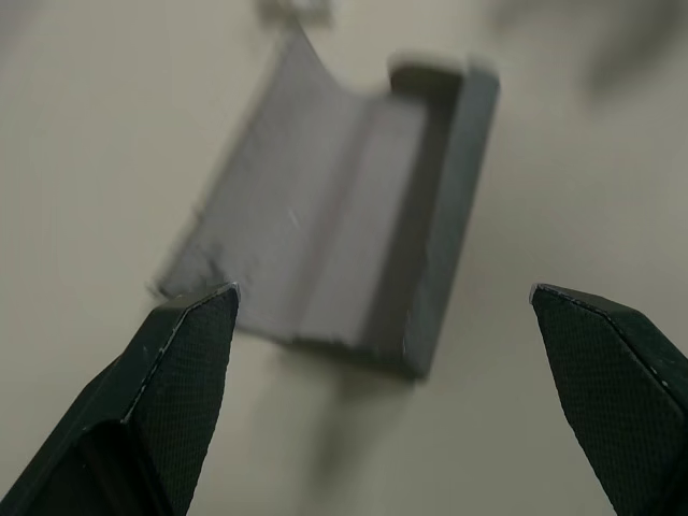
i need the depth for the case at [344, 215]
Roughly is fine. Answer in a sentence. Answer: It's roughly 23cm from the lens.
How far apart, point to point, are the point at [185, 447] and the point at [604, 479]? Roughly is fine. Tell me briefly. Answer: Best guess: 7cm.
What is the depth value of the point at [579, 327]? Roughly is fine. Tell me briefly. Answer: Approximately 8cm.
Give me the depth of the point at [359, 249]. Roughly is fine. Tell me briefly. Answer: 22cm.
